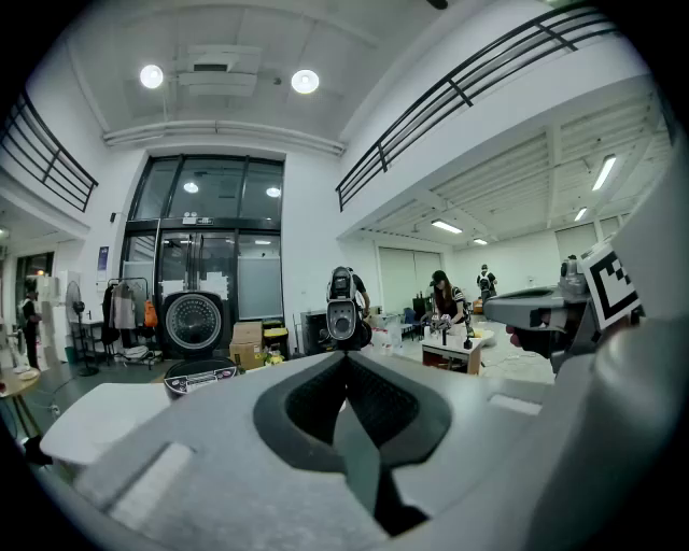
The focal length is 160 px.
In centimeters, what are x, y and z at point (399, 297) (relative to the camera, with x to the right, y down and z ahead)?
(158.5, 67.6, 435.5)

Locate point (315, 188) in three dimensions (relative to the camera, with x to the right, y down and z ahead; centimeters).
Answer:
(-62.8, -197.3, 351.0)

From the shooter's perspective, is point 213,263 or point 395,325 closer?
point 213,263

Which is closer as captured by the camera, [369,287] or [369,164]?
[369,164]

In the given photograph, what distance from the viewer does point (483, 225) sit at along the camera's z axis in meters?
3.523

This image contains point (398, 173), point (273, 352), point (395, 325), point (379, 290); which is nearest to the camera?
point (273, 352)

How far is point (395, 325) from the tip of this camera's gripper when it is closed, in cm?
358.8

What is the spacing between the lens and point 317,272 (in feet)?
10.867

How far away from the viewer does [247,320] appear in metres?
2.839

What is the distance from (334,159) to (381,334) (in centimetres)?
437.9

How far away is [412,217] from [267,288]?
339.8cm

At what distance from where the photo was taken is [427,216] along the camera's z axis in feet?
10.408

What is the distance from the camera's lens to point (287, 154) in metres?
3.289

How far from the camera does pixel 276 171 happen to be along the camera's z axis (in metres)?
3.469

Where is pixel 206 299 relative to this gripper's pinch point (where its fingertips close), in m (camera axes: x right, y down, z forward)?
(-0.580, 0.057, 0.448)

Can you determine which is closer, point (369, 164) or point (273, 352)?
point (273, 352)

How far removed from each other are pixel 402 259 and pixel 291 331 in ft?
11.656

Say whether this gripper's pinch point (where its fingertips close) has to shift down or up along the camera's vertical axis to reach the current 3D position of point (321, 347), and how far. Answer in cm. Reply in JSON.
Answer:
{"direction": "down", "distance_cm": 109.6}

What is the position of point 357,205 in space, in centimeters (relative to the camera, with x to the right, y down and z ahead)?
(27.1, -123.8, 280.0)

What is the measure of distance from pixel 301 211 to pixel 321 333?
2.492m

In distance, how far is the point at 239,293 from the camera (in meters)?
2.834

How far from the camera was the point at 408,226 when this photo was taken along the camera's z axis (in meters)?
3.776

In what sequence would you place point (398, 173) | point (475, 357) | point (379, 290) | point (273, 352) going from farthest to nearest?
1. point (379, 290)
2. point (398, 173)
3. point (475, 357)
4. point (273, 352)

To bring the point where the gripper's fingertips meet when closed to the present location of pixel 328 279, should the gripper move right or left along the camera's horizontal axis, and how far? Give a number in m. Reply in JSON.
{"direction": "left", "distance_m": 0.305}

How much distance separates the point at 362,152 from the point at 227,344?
187.42 inches

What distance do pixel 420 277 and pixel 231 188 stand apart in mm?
5679

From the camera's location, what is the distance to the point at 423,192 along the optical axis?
2.122 meters
